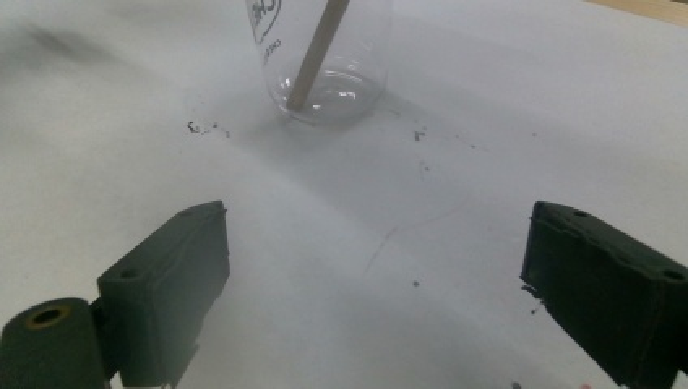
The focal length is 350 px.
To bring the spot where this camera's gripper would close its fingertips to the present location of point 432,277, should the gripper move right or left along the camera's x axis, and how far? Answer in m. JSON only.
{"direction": "right", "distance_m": 0.027}

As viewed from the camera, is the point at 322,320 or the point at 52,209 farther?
the point at 52,209

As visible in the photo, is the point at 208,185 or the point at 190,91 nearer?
the point at 208,185

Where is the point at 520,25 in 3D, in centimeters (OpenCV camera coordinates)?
(13.7, -13.1, 27.2)

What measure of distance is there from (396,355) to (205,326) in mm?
72

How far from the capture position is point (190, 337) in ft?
0.221

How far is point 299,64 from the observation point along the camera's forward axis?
190mm

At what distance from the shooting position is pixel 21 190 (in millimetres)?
181

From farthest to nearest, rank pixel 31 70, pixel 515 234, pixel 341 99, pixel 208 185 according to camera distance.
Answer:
pixel 31 70, pixel 341 99, pixel 208 185, pixel 515 234

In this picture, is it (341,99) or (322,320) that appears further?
(341,99)

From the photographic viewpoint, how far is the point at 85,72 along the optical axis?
251mm

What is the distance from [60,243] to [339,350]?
136 mm

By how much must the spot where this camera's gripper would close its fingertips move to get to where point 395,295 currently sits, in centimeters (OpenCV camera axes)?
(1.1, 3.3, 2.6)

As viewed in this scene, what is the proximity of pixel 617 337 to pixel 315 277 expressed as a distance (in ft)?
0.326

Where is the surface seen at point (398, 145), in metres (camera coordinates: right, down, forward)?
(0.030, -0.027, 0.191)

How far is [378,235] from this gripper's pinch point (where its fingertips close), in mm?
46

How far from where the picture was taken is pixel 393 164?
182 mm

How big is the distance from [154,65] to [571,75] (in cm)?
28.6

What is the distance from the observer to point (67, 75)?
0.820ft

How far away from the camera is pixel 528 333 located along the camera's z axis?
0.417 ft

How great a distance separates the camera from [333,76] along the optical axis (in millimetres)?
235

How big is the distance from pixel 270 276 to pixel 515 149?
14.0 centimetres

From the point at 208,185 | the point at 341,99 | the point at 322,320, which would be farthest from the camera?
the point at 341,99

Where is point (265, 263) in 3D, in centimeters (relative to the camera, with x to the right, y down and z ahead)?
(-3.3, 2.9, 14.9)

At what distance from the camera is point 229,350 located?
12.7 centimetres

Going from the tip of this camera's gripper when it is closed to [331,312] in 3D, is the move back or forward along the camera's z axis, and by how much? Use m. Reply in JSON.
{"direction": "forward", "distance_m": 0.023}

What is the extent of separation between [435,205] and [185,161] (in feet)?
0.434
